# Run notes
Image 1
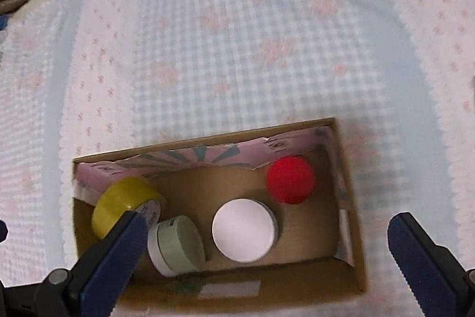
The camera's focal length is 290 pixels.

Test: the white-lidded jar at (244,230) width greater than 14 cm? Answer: No.
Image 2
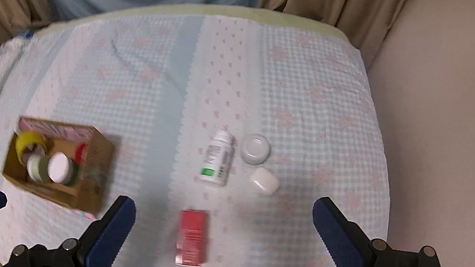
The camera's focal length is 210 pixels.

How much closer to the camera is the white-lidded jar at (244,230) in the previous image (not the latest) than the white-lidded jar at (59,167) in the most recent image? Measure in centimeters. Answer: 8.4
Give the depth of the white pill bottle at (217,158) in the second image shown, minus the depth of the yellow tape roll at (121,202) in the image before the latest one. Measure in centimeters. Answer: 11.5
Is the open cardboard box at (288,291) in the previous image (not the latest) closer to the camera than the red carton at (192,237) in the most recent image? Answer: Yes.
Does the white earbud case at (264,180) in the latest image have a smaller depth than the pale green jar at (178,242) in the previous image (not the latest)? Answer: No.
